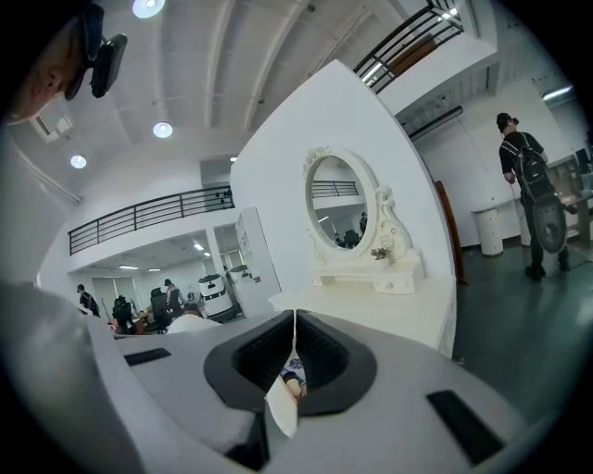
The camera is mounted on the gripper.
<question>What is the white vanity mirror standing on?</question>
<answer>A cream tabletop</answer>
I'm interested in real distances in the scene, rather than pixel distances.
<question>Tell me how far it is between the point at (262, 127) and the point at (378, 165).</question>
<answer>The distance from the point at (262, 127) to the point at (378, 165) is 61.1 inches.</answer>
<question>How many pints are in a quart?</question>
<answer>There are two pints in a quart.</answer>
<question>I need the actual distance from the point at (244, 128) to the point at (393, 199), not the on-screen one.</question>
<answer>A straight line from the point at (244, 128) to the point at (393, 199) would be 256.9 inches long.</answer>
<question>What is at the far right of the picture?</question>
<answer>It is a person in dark clothes and a cap, wearing a backpack.</answer>
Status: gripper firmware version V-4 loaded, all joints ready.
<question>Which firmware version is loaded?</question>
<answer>The gripper firmware version is V-4.</answer>
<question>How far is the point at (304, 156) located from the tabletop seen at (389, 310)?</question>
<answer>The estimated distance from the tabletop seen at (389, 310) to the point at (304, 156) is 40.4 inches.</answer>
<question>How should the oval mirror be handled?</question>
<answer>Gently, holding its frame</answer>
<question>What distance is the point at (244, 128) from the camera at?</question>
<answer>The point at (244, 128) lies at roughly 181.5 inches from the camera.</answer>
